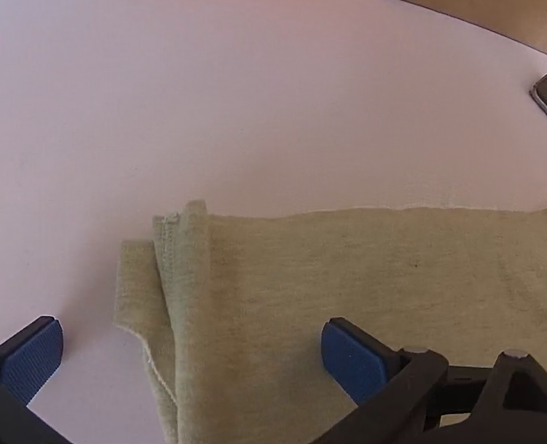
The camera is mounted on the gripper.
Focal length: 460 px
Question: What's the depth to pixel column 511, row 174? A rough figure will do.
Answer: about 291 mm

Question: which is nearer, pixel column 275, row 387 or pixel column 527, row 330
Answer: pixel column 275, row 387

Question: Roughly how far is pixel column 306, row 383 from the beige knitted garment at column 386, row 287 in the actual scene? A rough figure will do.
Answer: about 64 mm

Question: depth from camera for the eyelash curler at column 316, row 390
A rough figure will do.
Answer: not in frame

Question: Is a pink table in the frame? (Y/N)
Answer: Y

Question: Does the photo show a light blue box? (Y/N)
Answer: N

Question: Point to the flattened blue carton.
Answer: not in view

